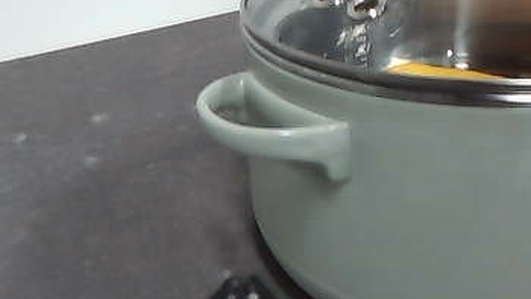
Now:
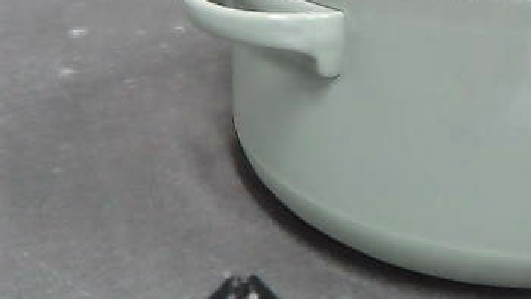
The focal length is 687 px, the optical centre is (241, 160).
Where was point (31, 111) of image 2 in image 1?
[59, 204]
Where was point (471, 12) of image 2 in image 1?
[466, 122]
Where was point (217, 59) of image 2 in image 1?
hidden
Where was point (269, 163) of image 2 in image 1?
[289, 253]
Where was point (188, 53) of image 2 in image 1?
[206, 135]
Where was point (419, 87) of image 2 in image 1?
[425, 188]
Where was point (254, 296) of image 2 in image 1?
on the gripper
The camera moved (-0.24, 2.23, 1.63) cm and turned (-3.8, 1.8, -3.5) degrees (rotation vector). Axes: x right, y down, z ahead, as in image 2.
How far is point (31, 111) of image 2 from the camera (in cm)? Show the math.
Match in image 1: (59, 204)
Lens distortion: small
Corrected for the turn = (59, 204) rotated by (3.8, -1.8, 3.5) degrees = (35, 147)
Disparity in y = 147 - 111 = 36 px
Pixels from centre = 147 - 160 = -13 px
Depth = (focal length * move down - pixels from centre * move ahead) / disparity = (687 * 2.23 - (-13) * 1.63) / 36 = (1532.01 - (-21.19)) / 36 = 1553.2 / 36 = 43.1 cm
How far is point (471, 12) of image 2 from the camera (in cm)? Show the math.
Match in image 1: (466, 122)
Lens distortion: small
Corrected for the turn = (466, 122) rotated by (3.8, -1.8, 3.5) degrees = (447, 90)
Disparity in y = 90 - 12 = 78 px
Pixels from centre = 90 - 160 = -70 px
Depth = (focal length * move down - pixels from centre * move ahead) / disparity = (687 * 2.23 - (-70) * 1.63) / 78 = (1532.01 - (-114.1)) / 78 = 1646.11 / 78 = 21.1 cm
